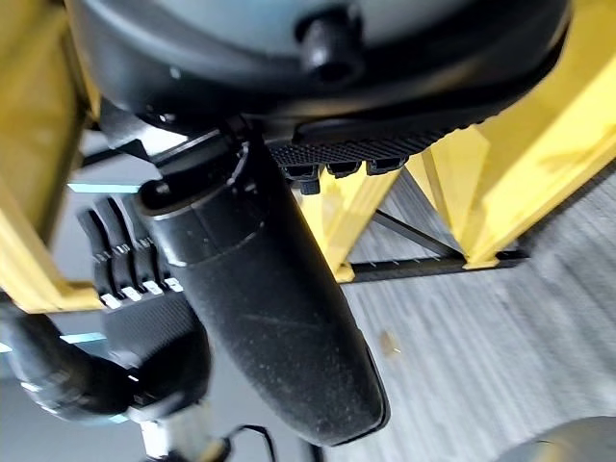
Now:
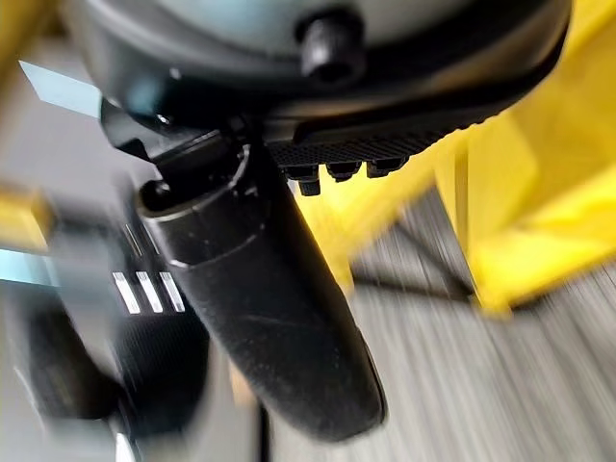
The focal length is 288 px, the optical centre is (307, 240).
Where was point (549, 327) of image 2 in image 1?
[537, 267]
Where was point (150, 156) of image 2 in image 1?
on the gripper
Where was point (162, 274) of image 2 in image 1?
hidden
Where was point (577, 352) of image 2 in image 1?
[565, 282]
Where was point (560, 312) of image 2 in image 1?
[543, 251]
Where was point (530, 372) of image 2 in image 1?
[532, 310]
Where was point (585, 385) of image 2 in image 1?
[579, 309]
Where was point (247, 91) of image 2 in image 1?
on the gripper
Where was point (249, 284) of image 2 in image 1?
on the gripper
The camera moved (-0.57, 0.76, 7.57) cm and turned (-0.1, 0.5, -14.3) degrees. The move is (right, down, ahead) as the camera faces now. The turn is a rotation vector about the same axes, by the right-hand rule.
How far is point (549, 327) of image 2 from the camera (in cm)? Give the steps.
In image 1: (537, 267)
Lens distortion: small
With the camera's turn undone = (537, 267) rotated by (0.1, -0.5, 14.3) degrees = (519, 322)
Disparity in x = 519 - 549 = -30 px
Pixels from centre = 519 - 307 = 212 px
Depth = (focal length * move right - pixels from centre * move ahead) / disparity = (288 * (-0.57) - 212 * 7.57) / (-30) = (-164.16 - 1604.84) / (-30) = -1769 / (-30) = 59.0 cm
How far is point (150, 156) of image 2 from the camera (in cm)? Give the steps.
In image 1: it moves with the camera, so can't triangulate
Depth by eye: about 5.4 cm
